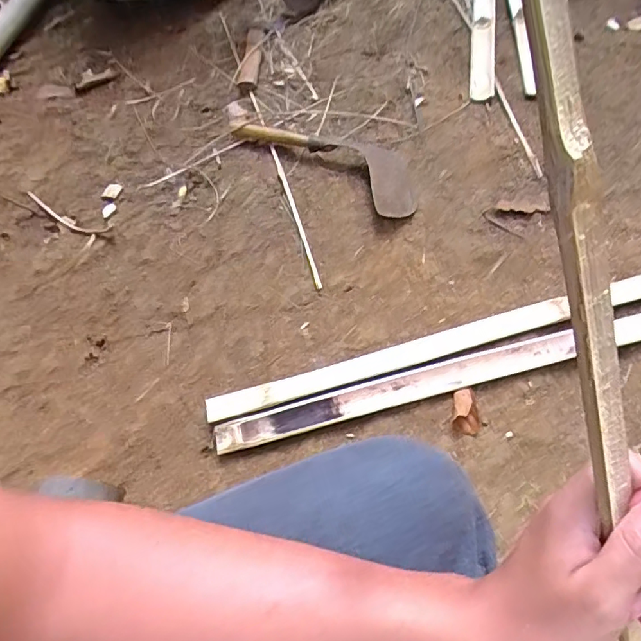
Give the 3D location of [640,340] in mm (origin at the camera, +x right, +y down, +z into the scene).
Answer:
(422, 27, 678)

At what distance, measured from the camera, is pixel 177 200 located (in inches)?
34.83

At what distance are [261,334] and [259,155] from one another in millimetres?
380

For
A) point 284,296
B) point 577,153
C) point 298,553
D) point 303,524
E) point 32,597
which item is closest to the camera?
point 577,153

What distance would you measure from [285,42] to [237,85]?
17.1 cm

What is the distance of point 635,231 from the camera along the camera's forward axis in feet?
2.59

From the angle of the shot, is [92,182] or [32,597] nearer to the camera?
[32,597]

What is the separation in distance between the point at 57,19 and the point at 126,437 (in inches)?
45.19

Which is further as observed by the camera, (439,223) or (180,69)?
(180,69)

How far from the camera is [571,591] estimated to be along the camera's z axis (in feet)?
0.83

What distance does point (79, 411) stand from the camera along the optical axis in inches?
26.90

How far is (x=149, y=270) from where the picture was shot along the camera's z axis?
819 millimetres

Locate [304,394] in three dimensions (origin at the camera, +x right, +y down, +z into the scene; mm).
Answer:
(-20, 94, 657)

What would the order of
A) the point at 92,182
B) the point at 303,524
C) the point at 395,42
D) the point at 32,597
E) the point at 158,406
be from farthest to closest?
the point at 395,42, the point at 92,182, the point at 158,406, the point at 303,524, the point at 32,597

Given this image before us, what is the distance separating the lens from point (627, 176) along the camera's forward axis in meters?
0.85

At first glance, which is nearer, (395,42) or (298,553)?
(298,553)

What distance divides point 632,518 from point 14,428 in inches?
27.44

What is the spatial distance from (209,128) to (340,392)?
613 mm

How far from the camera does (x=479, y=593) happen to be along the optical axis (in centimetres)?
28.9

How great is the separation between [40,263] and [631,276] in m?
0.90

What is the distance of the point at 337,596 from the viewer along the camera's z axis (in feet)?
0.92

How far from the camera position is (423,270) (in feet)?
2.51

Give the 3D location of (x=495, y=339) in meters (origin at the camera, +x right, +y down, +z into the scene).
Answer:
(0.234, 0.025, 0.690)
